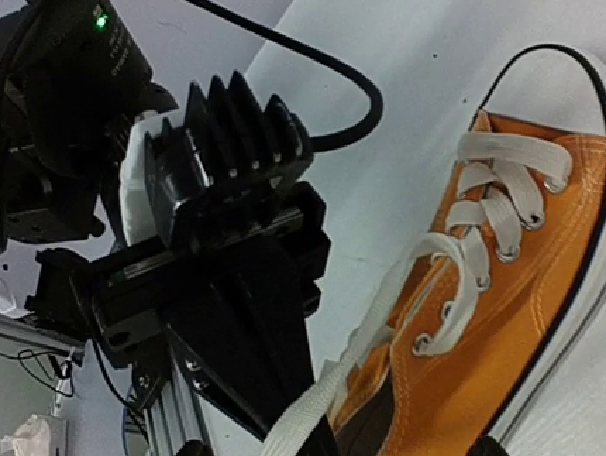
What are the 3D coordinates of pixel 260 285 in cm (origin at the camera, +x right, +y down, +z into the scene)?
(-1.5, 2.0, 16.4)

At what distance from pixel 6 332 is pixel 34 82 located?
0.679m

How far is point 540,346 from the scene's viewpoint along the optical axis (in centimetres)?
16.8

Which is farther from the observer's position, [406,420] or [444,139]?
[444,139]

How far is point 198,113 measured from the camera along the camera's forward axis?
98 millimetres

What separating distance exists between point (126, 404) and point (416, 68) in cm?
47.0

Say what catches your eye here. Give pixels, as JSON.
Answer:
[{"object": "white lace", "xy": [309, 420]}]

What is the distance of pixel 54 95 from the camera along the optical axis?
165 mm

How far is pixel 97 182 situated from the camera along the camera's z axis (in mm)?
218

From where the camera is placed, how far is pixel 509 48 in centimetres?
25.7

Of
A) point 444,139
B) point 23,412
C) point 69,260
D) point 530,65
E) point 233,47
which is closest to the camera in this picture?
point 530,65

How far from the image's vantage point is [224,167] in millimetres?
99

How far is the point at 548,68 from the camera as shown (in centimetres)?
18.3

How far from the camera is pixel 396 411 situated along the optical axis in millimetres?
181

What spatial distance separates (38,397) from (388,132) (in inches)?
56.88

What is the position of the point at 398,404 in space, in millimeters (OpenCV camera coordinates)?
(37, 70, 180)

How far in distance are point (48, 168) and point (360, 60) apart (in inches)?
10.31
